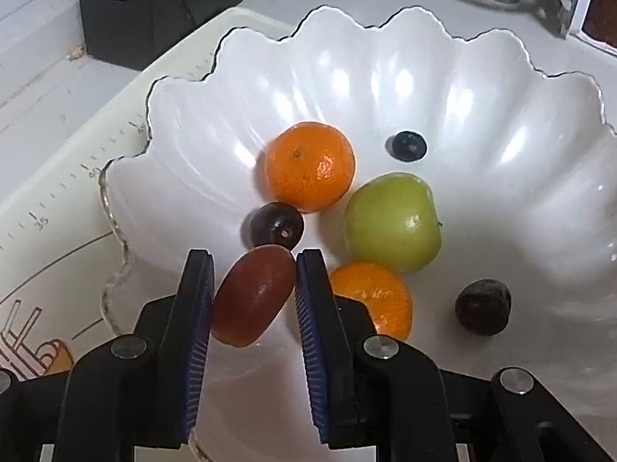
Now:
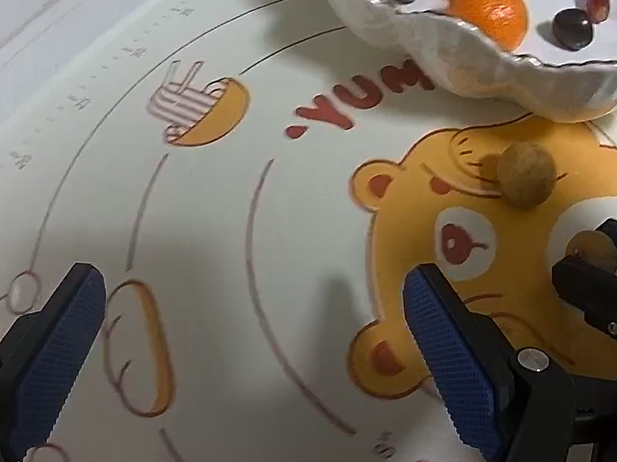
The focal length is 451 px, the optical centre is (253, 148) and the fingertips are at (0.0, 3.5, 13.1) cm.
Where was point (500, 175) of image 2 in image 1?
out of view
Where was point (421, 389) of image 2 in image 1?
out of view
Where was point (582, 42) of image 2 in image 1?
[494, 328]
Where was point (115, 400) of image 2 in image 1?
out of view
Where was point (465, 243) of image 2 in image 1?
out of view
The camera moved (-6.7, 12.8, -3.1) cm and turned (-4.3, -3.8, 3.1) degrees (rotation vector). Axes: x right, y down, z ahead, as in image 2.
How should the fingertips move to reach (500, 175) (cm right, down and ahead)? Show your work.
Match in image 1: out of view, so can't triangulate
Depth by eye ≈ 16.8 cm
Right of the camera ≈ 10.3 cm
Down from the camera ≈ 1.1 cm
From the fingertips = (right, down, depth) − fingertips = (10.3, 1.1, 16.8) − (0.0, 3.5, 13.1) = (10.3, -2.4, 3.7) cm
Between the fingers? no
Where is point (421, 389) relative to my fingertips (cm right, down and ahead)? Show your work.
Match in image 1: out of view, so can't triangulate
Depth by eye ≈ 13.0 cm
Right of the camera ≈ 5.7 cm
Down from the camera ≈ 8.2 cm
From the fingertips = (right, down, depth) − fingertips = (5.7, 8.2, 13.0) − (0.0, 3.5, 13.1) = (5.7, 4.7, -0.1) cm
Between the fingers? no
